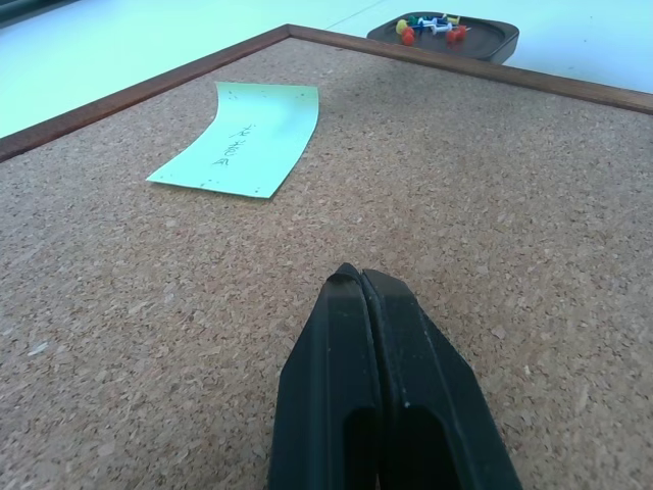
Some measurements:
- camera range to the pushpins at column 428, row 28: 0.283 metres
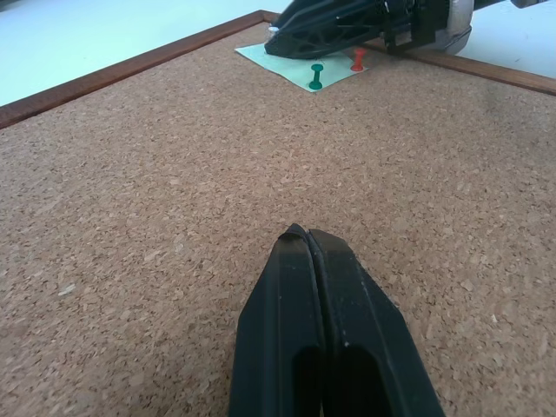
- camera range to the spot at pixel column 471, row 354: 0.088 metres
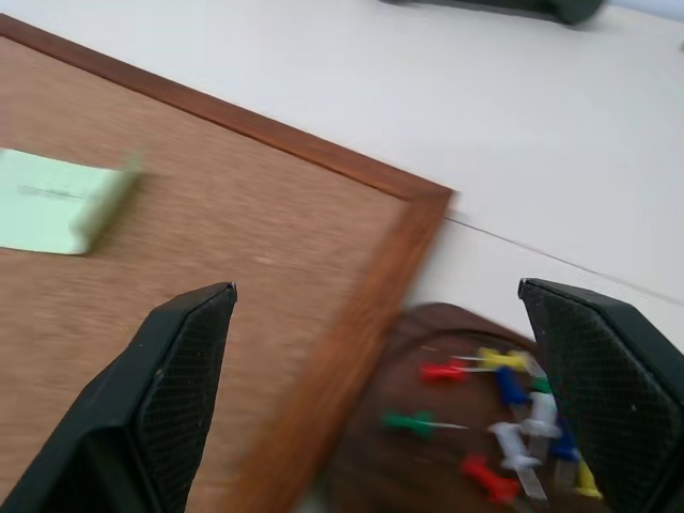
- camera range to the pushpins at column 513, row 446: 0.130 metres
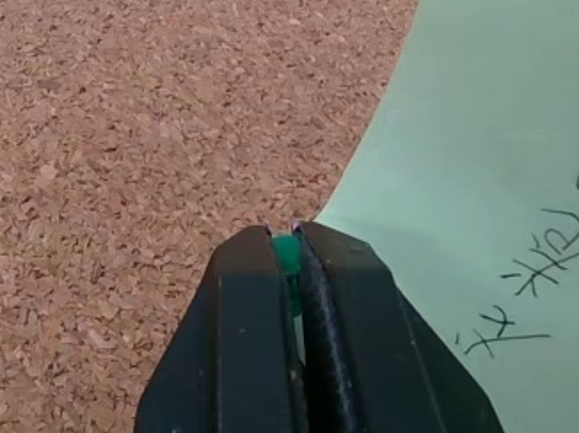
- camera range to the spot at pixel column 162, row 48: 0.136 metres
